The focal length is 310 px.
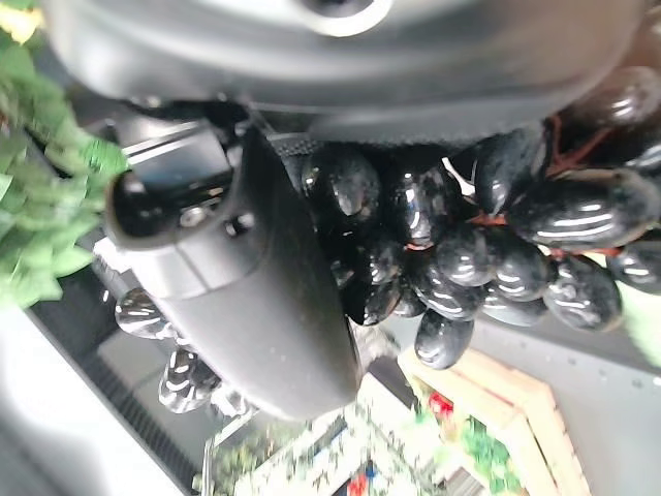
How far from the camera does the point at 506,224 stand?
90 millimetres

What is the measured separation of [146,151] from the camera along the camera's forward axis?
60 millimetres

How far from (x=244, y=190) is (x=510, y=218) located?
74 mm

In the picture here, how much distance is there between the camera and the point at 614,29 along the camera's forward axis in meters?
0.045

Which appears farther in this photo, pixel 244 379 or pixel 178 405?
pixel 178 405

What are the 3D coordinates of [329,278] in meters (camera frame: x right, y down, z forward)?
(0.000, 0.006, 0.091)

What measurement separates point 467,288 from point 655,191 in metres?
0.052

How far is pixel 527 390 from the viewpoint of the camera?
628 mm

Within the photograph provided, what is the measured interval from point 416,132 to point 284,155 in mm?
41

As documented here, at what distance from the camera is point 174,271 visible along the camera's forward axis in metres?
0.061

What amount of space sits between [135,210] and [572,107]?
0.117 metres

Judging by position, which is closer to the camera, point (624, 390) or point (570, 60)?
point (570, 60)

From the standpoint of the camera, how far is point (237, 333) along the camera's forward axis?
0.074m

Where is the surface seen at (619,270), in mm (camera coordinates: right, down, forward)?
(89, 4, 94)

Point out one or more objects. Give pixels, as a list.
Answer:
- glossy black grapes (465,258)

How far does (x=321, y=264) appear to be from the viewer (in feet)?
0.284

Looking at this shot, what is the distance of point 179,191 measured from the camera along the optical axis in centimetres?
6.4

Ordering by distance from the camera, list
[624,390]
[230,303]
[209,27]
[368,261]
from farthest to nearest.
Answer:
[624,390] → [368,261] → [230,303] → [209,27]
